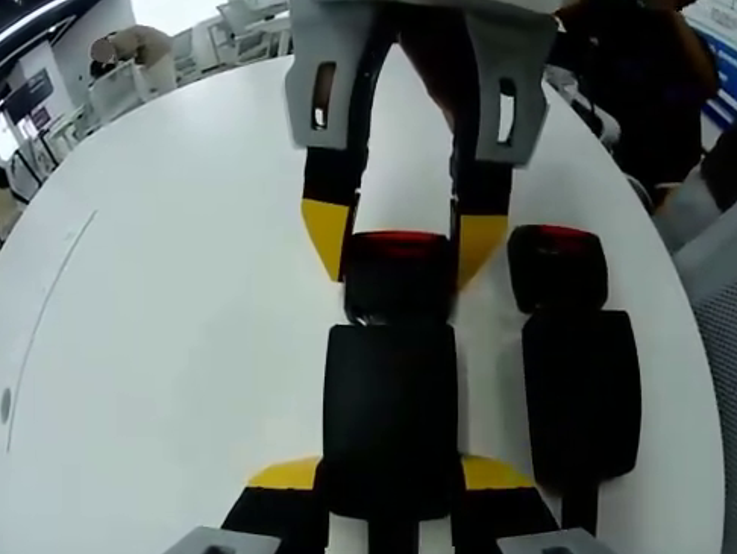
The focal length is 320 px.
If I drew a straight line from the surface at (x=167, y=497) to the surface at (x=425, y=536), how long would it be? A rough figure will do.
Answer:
approx. 13 centimeters
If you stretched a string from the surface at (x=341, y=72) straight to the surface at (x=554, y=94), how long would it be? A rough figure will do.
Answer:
approx. 37 centimeters
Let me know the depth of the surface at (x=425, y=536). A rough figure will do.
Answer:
approx. 10 centimeters
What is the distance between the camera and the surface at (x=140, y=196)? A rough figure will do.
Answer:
approx. 26 centimeters
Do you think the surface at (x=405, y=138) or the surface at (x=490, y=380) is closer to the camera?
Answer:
the surface at (x=490, y=380)
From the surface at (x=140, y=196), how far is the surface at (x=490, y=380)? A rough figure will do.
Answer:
approx. 34 centimeters
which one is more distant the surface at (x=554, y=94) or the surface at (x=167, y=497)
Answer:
the surface at (x=554, y=94)
